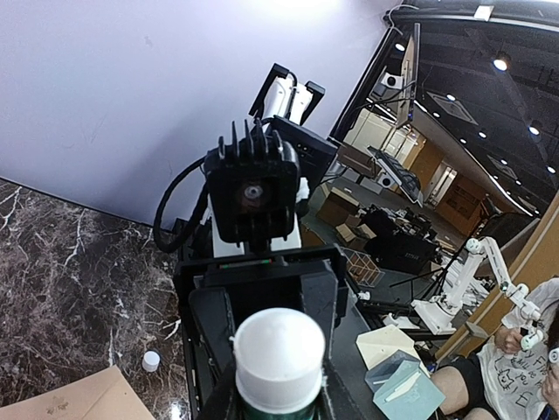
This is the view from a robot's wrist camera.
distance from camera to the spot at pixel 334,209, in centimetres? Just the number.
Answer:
366.8
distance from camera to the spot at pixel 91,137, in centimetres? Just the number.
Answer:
59.7
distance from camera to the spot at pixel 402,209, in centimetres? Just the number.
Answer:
416.3
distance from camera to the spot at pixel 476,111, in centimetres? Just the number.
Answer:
385.8
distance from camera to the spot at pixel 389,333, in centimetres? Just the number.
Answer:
68.6
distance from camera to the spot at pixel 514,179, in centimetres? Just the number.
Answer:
435.7
